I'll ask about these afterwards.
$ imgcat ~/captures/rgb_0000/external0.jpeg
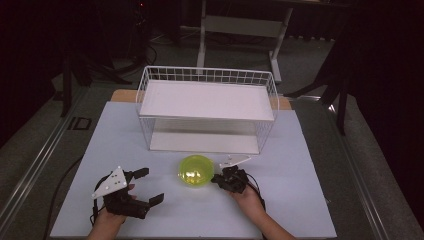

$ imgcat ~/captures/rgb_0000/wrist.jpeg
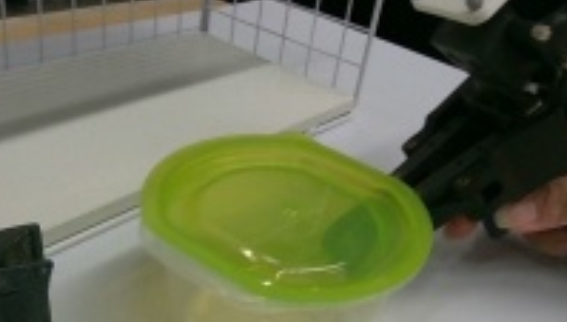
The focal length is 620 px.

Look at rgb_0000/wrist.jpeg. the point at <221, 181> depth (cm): 24.5
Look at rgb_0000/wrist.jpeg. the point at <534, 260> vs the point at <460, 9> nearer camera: point at <460, 9>
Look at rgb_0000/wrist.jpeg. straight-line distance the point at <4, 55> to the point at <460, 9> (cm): 30.1
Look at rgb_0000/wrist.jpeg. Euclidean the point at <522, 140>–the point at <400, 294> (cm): 9.0
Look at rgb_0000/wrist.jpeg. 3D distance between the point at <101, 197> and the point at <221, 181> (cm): 8.1
